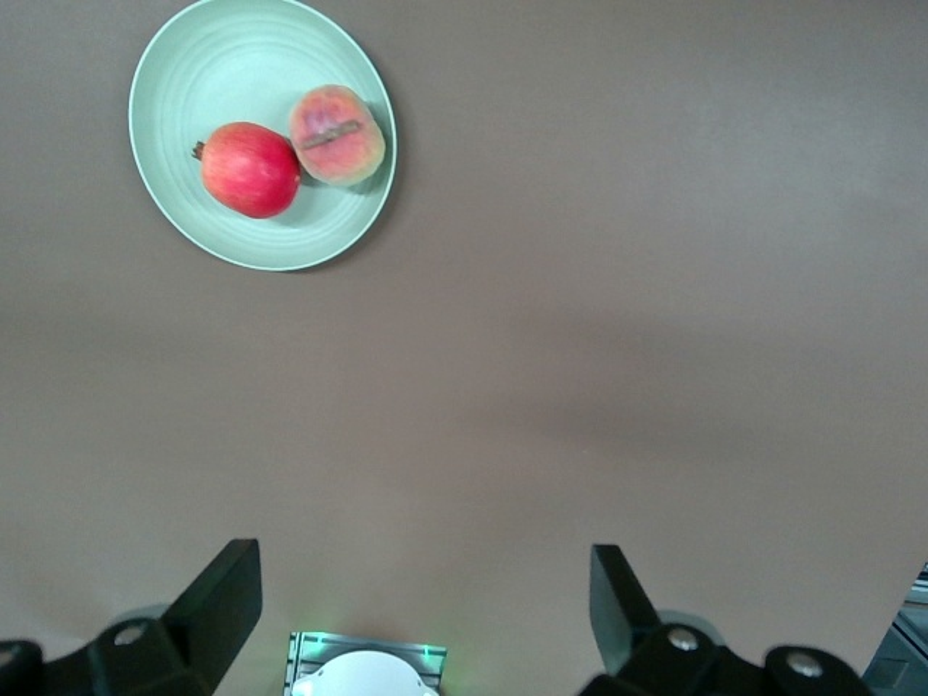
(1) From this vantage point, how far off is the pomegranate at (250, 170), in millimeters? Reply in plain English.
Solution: In this image, the depth of the pomegranate at (250, 170) is roughly 439 millimetres.
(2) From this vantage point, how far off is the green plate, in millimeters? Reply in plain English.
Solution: In this image, the depth of the green plate is roughly 481 millimetres.
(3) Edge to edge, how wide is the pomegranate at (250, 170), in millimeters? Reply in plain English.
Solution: The physical width of the pomegranate at (250, 170) comes out to 76 millimetres.
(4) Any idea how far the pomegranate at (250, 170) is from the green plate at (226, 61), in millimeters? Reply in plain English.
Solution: The distance from the pomegranate at (250, 170) to the green plate at (226, 61) is 122 millimetres.
